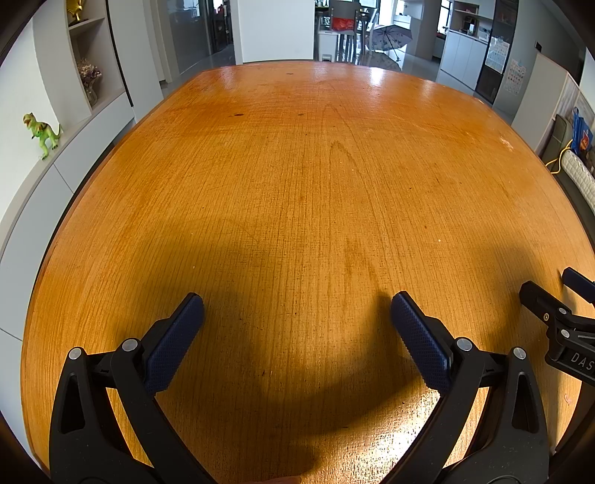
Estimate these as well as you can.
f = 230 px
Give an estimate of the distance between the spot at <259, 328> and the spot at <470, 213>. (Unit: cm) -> It's about 18.2 cm.
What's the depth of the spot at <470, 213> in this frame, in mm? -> Estimated at 151 mm.
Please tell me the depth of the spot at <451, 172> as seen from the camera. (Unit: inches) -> Looks like 7.1 in.
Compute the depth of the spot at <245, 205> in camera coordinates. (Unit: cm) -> I'd estimate 15.3 cm.
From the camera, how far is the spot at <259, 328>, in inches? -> That's 4.2 in.
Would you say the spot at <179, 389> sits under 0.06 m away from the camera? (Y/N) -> N
